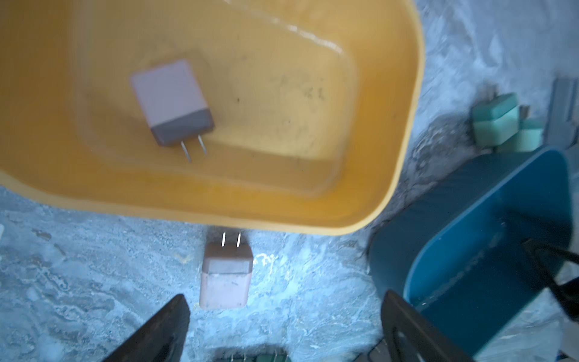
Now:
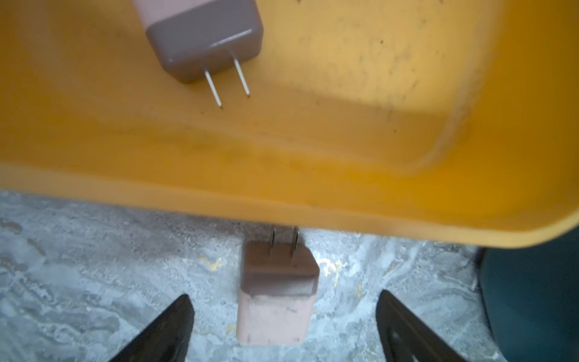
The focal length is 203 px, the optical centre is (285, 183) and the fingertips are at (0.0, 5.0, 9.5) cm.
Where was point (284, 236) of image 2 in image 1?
[233, 238]
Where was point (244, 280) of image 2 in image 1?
[204, 266]
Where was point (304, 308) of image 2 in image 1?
[243, 282]
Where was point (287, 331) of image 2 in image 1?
[233, 298]
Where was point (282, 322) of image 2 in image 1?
[229, 292]
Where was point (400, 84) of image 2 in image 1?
[302, 144]
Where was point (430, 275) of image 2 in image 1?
[336, 263]
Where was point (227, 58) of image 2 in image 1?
[194, 135]
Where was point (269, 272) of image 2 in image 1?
[220, 259]
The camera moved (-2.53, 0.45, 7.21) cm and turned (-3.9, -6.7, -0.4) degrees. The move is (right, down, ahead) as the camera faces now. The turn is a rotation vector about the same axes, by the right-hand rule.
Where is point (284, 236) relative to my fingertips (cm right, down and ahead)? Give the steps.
Same point in image 1: (233, 238)
Lens distortion: small
With the camera's turn undone = (233, 238) rotated by (3.9, 6.7, 0.4) degrees = (258, 222)
Disparity in x = 258 - 284 = -26 px
Pixels from centre = 258 - 285 = -27 px
Depth = (focal length * move right - pixels from centre * move ahead) / disparity = (203 * (-2.53) - (-27) * 7.21) / (-26) = (-513.59 - (-194.67)) / (-26) = -318.92 / (-26) = 12.3 cm
Right of the camera ~ 0.0 cm
Down from the camera ~ 3.0 cm
From the fingertips = (right, down, depth) - fingertips = (0.0, 3.0, 12.3) - (0.0, 5.0, 9.5) = (0.0, -2.0, 2.8) cm
Between the fingers? no
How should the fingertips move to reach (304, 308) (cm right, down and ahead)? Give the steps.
Same point in image 1: (243, 282)
Lens distortion: small
With the camera's turn undone = (243, 282) rotated by (3.9, 6.7, 0.4) degrees = (268, 264)
Disparity in y = 264 - 308 = -44 px
Pixels from centre = 264 - 183 = 81 px
Depth = (focal length * move down - pixels from centre * move ahead) / disparity = (203 * 0.45 - 81 * 7.21) / (-44) = (91.35 - 584.01) / (-44) = -492.66 / (-44) = 11.2 cm
Right of the camera ~ 1.1 cm
Down from the camera ~ 6.4 cm
From the fingertips = (right, down, depth) - fingertips = (1.1, 6.4, 11.2) - (0.0, 5.0, 9.5) = (1.1, 1.4, 1.7) cm
Between the fingers? no
